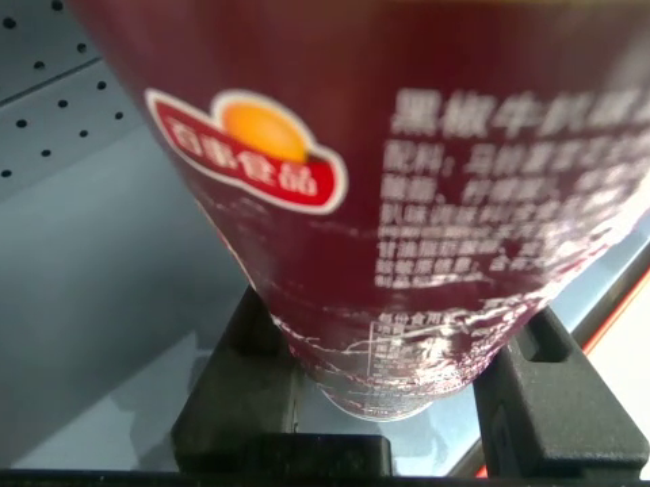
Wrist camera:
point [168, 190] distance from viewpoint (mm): 281
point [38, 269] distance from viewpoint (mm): 250
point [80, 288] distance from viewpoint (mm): 245
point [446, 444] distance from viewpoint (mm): 206
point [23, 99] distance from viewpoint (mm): 254
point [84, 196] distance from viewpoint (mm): 277
